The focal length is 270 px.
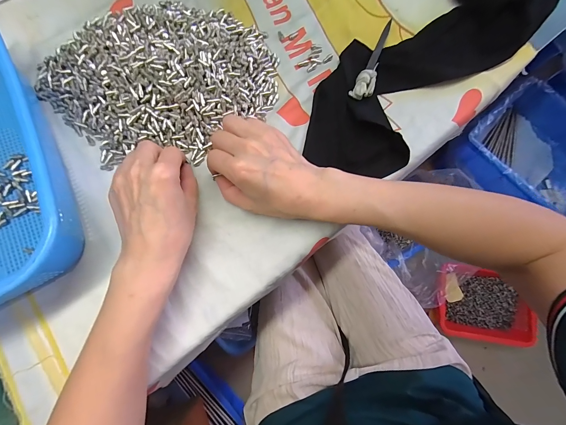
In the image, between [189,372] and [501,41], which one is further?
[189,372]

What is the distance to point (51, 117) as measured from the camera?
0.30 m

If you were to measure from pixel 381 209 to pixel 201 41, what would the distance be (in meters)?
0.27

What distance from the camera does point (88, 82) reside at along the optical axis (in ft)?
0.96

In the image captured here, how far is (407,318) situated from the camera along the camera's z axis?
0.41 meters

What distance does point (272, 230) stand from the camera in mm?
273

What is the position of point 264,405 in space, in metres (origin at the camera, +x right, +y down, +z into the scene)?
(-0.028, 0.283, 0.399)

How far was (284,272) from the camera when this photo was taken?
0.886 feet

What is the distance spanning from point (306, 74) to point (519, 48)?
0.24 metres

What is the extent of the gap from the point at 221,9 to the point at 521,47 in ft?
1.17

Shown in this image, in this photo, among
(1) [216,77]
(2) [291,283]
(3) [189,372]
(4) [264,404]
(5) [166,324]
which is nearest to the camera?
(5) [166,324]

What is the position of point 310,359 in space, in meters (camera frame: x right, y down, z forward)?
(0.041, 0.225, 0.414)

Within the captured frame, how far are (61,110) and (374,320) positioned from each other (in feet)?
1.62

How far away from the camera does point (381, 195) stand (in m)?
0.23

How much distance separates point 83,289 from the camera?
0.886 feet

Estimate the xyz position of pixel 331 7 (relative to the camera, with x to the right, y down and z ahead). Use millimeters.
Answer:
(60, -253, 335)

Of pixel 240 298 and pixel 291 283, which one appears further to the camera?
pixel 291 283

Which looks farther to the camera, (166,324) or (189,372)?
(189,372)

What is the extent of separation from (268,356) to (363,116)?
381mm

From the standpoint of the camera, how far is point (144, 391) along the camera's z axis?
22.4 cm

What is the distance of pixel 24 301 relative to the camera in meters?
0.26

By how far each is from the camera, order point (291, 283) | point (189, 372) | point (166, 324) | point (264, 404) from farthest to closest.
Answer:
point (189, 372) > point (291, 283) > point (264, 404) > point (166, 324)

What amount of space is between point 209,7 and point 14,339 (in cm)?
41.0
